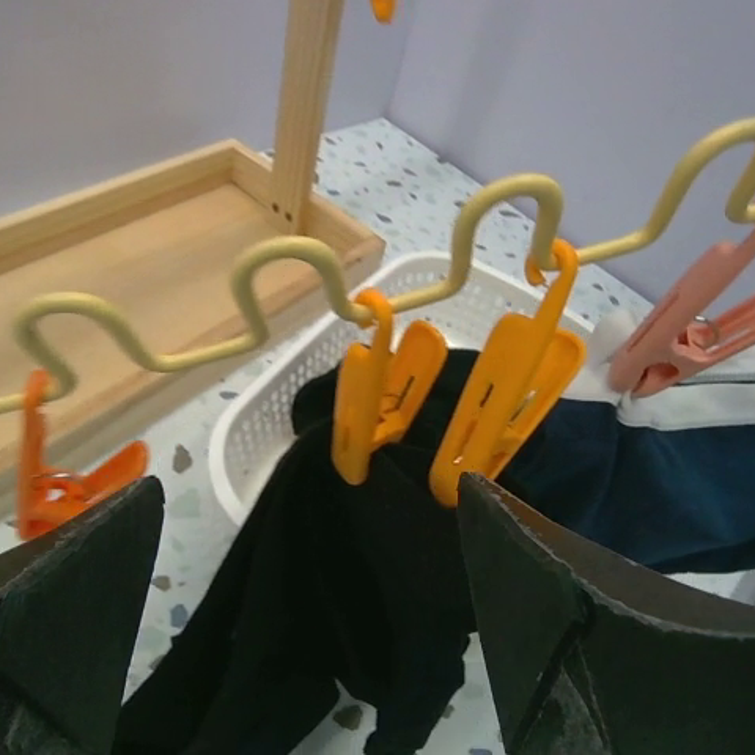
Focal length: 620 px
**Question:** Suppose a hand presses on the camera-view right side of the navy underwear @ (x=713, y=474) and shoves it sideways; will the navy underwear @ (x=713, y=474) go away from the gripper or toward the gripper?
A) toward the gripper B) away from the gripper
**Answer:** A

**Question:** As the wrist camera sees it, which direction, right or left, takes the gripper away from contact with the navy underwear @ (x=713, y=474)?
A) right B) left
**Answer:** B

